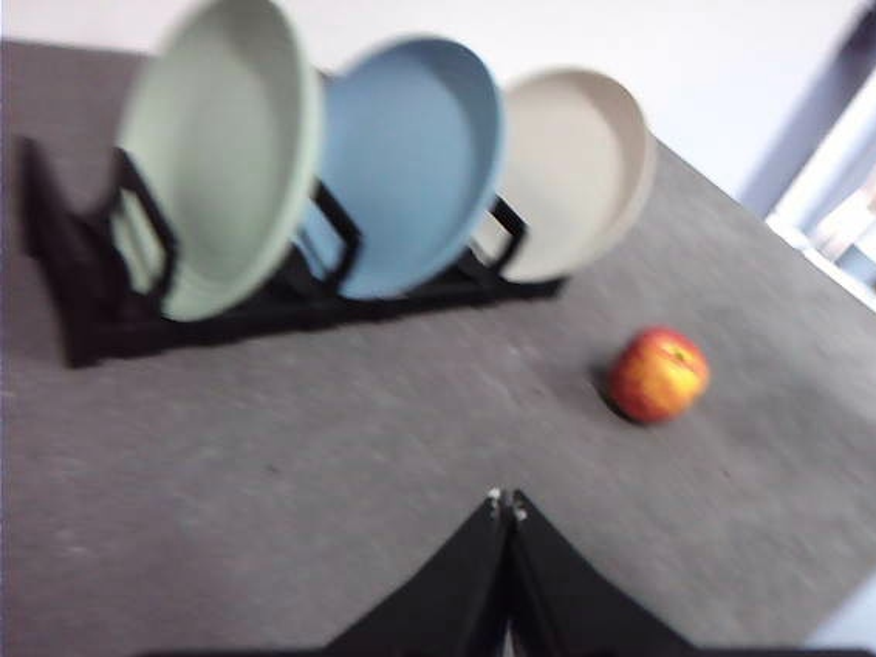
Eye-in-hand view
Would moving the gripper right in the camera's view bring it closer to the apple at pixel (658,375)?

Yes

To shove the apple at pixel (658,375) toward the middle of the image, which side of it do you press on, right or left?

Right

